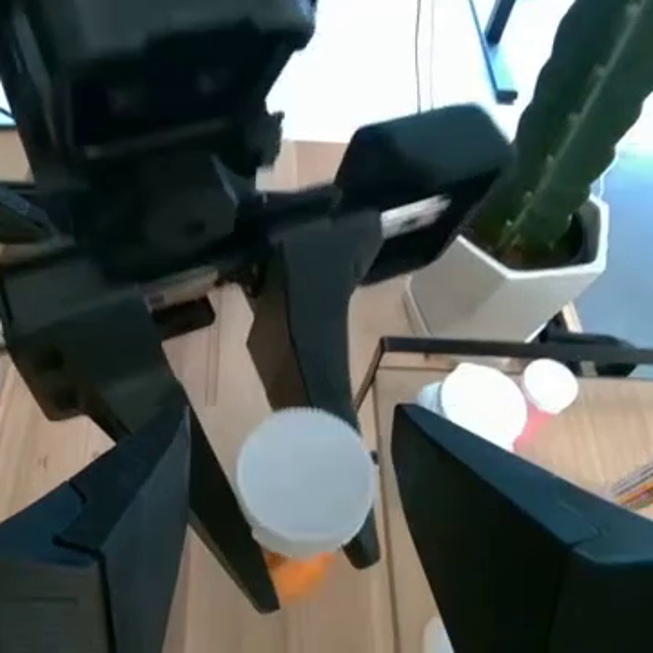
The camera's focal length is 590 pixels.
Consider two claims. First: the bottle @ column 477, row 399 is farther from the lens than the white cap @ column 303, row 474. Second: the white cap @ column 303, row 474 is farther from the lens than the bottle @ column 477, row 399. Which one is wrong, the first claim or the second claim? The second claim.
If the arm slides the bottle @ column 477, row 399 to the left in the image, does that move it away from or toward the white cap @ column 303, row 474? Toward.
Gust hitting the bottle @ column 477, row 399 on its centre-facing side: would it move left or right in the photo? Right.
